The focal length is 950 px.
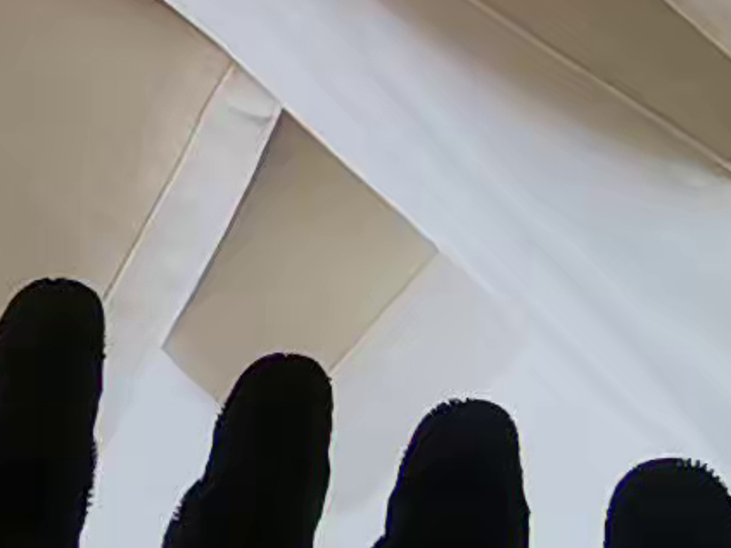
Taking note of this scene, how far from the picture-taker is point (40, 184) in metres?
0.417

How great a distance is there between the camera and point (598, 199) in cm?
41.7

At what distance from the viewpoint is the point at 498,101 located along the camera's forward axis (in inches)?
16.11

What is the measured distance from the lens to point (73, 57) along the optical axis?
42.9 cm

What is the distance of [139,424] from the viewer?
42.2 centimetres

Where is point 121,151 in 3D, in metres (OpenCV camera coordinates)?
(-0.111, -0.056, 0.423)

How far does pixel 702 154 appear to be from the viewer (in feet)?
1.388

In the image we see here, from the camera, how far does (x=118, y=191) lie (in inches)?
16.53

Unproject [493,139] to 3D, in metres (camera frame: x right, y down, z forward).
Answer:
(0.048, -0.055, 0.410)

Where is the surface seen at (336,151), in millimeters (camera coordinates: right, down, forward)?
(-15, -55, 434)

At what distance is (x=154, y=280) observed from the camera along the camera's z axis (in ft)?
1.364

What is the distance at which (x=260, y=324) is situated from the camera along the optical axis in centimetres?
42.9

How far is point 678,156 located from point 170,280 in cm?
21.1

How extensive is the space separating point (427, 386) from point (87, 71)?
8.27 inches
